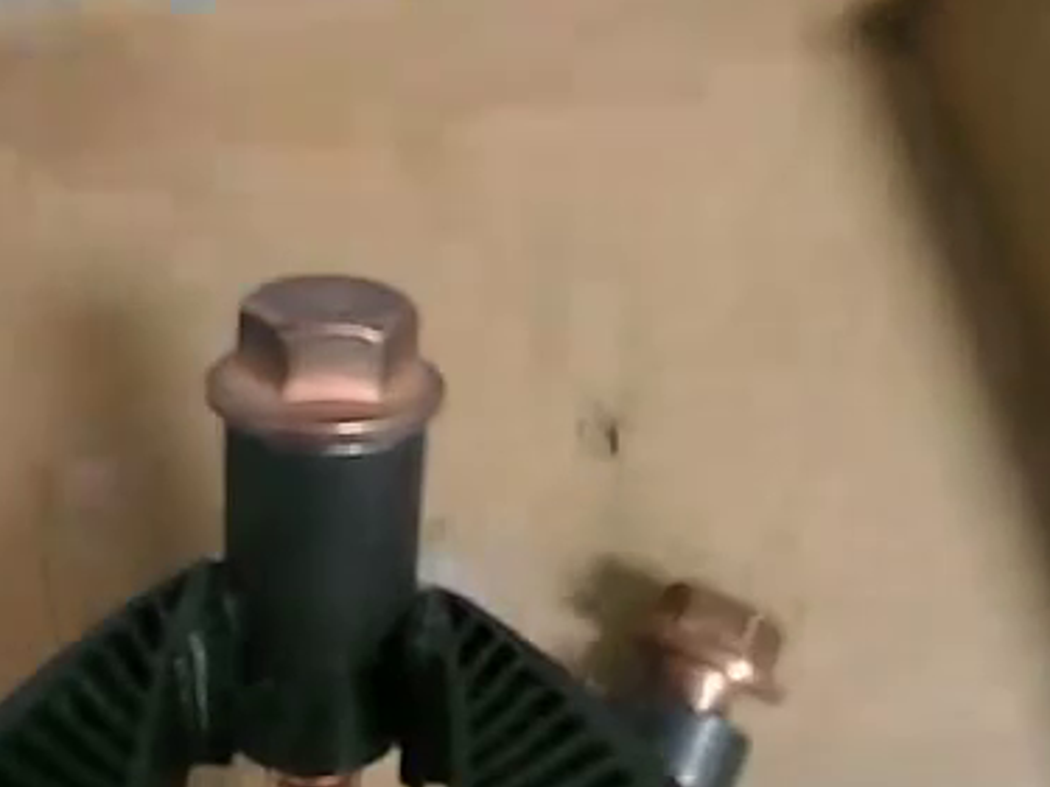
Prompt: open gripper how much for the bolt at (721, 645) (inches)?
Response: 0.6 in

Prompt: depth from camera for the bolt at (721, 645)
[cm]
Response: 15.9 cm

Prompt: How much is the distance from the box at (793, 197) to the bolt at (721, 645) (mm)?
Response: 76 mm

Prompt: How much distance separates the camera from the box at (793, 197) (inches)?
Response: 7.8 in

